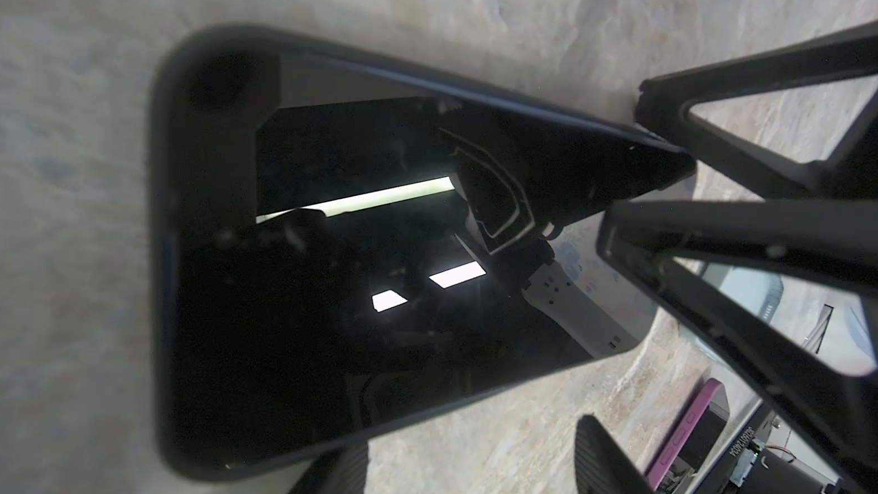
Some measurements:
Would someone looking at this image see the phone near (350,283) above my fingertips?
Yes.
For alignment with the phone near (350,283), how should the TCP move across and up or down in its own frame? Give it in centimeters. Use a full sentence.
To center the phone near (350,283) on the tool axis, the gripper moves 2.5 centimetres left and 4.0 centimetres up.
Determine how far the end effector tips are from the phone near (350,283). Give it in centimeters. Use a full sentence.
The phone near (350,283) sits 4.7 centimetres from the gripper's fingertips.
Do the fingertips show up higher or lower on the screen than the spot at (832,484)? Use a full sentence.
In the camera image, the fingertips appear higher than the spot at (832,484).
